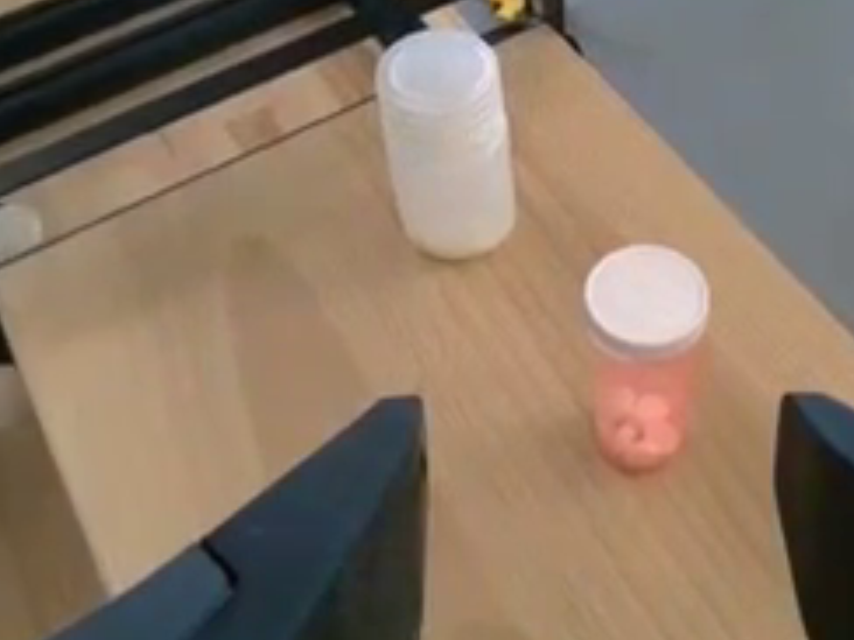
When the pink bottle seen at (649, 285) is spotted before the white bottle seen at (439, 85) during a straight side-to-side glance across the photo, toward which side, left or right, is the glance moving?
Left

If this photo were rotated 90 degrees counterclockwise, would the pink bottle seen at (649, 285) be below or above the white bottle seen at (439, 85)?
Above

